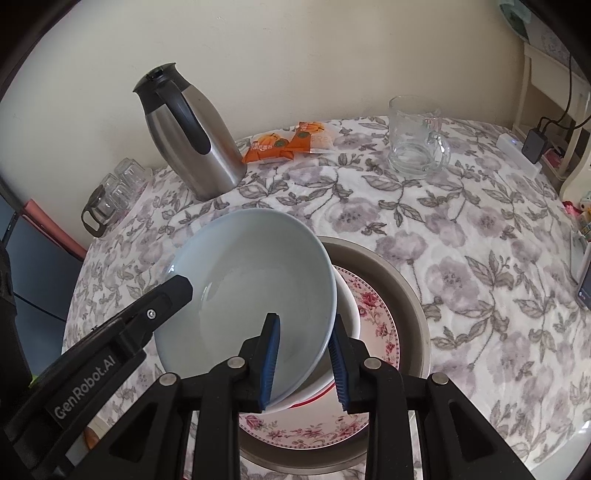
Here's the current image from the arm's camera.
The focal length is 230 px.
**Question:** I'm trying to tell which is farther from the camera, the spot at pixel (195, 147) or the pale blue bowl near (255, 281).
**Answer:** The spot at pixel (195, 147).

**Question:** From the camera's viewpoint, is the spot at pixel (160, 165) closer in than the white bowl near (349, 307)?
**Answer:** No.

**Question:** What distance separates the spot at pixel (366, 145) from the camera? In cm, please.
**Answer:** 37.2 cm.

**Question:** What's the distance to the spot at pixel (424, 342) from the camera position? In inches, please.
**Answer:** 6.3 in.

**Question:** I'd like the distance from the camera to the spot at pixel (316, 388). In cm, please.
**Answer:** 10.8 cm.

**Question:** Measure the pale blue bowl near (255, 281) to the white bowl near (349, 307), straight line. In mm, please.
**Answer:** 62 mm.

